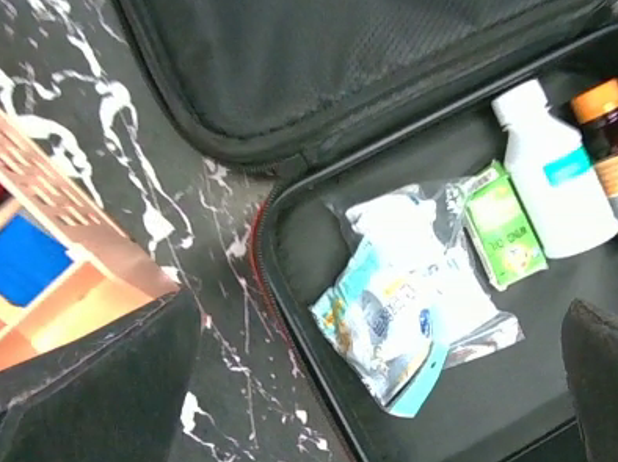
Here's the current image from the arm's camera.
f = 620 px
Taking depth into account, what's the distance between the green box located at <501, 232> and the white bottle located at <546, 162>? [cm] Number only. 4.8
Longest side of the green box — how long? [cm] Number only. 6.5
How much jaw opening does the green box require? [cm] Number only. 3.4
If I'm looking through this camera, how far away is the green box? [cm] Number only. 35.7
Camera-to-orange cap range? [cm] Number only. 35.7
